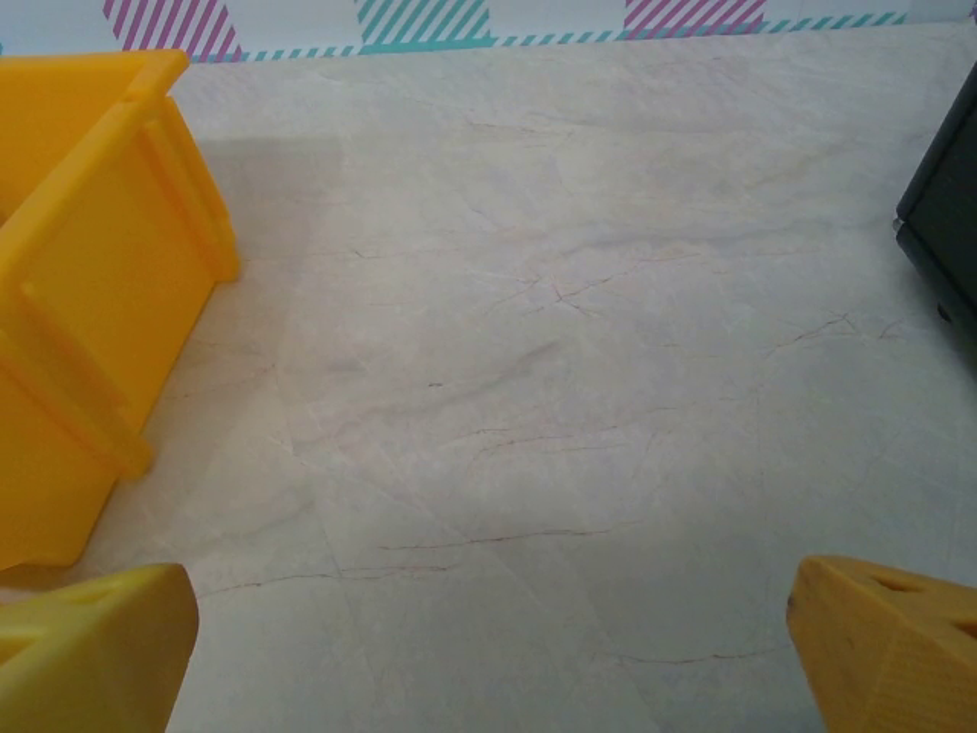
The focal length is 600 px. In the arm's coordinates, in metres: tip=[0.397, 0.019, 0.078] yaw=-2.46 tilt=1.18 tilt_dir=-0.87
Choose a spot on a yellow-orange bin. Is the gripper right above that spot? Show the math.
Yellow-orange bin: at (92, 275)
Spot straight below the gripper: (507, 698)
Gap right in the image ~ -0.111 m
Gap up in the image ~ 0.095 m
Image right, in the arm's axes = (cos(yaw), sin(yaw)) = (cos(-2.46), sin(-2.46)) = (-0.777, -0.630)
Image up, in the arm's axes = (-sin(yaw), cos(yaw)) = (0.630, -0.777)
Move = gap right * image right + gap up * image up = -0.111 * (-0.777, -0.630) + 0.095 * (0.630, -0.777) = (0.146, -0.004) m
New position = tip + move = (0.397, 0.019) + (0.146, -0.004) = (0.543, 0.015) m
Length of the move = sqrt(0.146**2 + (-0.004)**2) = 0.146 m
Lined up (within 0.02 m)? 0.146 >= 0.02, so no
